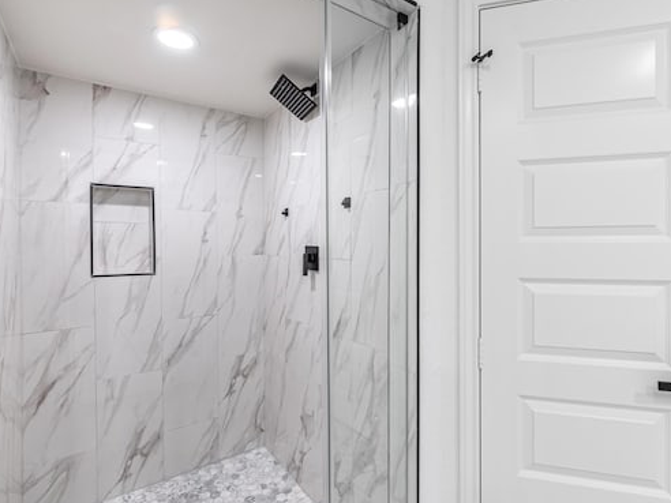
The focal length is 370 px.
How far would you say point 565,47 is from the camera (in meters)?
1.11

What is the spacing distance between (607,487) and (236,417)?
1961mm

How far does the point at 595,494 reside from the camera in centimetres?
112

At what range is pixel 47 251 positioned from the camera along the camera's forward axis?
180 centimetres

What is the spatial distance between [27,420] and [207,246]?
119 centimetres

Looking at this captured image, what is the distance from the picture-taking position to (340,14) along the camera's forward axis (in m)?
1.07

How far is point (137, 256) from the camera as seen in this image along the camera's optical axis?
2077 mm

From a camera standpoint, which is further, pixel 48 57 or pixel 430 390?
pixel 48 57

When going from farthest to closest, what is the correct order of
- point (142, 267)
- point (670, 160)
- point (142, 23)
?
point (142, 267)
point (142, 23)
point (670, 160)

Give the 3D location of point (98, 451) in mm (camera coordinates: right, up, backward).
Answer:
(-1241, -1046, -1963)

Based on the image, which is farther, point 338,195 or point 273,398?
point 273,398

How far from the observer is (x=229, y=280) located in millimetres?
2369

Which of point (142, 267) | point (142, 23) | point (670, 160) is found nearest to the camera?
point (670, 160)

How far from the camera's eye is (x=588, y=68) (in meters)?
1.09

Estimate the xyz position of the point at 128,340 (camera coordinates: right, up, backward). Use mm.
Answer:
(-1137, -483, -2040)

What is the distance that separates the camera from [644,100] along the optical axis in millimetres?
1050

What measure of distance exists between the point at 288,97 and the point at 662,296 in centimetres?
167

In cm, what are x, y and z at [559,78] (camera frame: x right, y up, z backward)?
(68, 53, -112)

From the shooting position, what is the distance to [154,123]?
207cm

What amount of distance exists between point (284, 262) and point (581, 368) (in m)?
1.58

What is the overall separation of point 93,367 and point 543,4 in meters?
2.48

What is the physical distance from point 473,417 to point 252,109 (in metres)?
2.01

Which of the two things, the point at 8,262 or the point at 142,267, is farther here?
the point at 142,267
